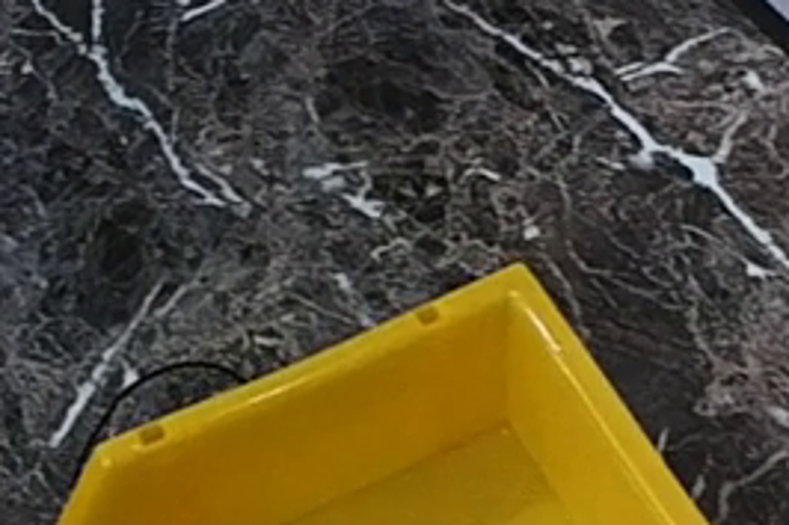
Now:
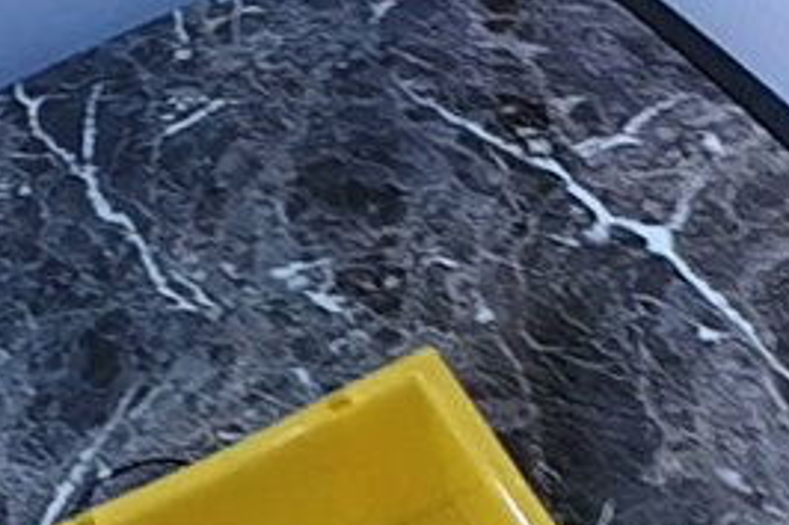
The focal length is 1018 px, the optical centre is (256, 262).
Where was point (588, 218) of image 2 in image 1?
[633, 142]
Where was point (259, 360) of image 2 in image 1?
[295, 262]
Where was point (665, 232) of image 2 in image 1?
[710, 165]
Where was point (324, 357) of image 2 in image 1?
[366, 264]
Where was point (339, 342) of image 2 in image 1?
[381, 249]
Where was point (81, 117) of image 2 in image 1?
out of view
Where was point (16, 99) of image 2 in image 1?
out of view
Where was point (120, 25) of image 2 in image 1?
out of view
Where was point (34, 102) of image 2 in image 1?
out of view
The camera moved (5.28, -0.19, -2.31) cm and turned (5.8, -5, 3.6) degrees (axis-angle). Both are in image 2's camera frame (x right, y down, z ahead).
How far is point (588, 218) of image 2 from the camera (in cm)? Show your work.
In image 1: (633, 142)
Lens distortion: too large to triangulate
Depth ≈ 43.9 cm
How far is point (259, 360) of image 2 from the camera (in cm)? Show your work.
In image 1: (295, 262)
Lens distortion: small
Corrected for the turn = (295, 262) rotated by (-5.8, 5, -3.6) degrees = (388, 360)
Shift in x = 388 - 259 = 129 px
Pixels from centre = 388 - 256 = 132 px
Depth = (focal length * move right - pixels from centre * move ahead) / shift = (1018 * 5.28 - 132 * (-2.31)) / 129 = (5375.04 - (-304.92)) / 129 = 5679.96 / 129 = 44.0 cm
